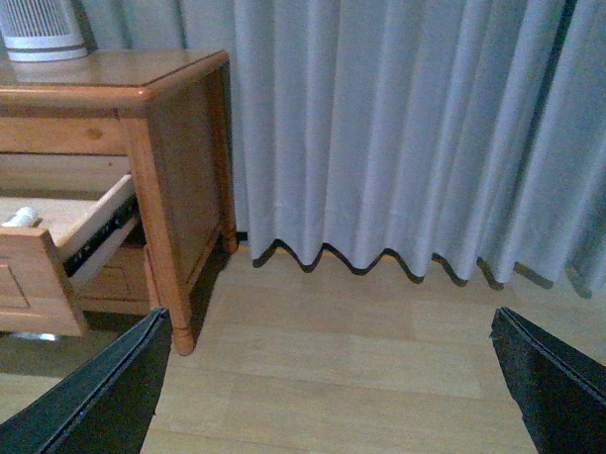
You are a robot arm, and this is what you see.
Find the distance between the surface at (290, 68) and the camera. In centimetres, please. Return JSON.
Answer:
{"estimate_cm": 78.2}
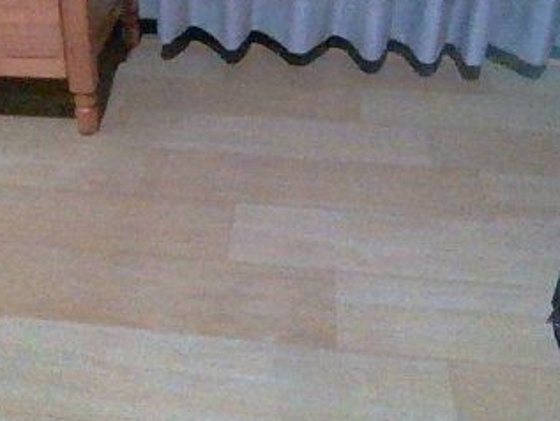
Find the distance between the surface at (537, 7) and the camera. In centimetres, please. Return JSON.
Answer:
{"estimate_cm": 123.4}
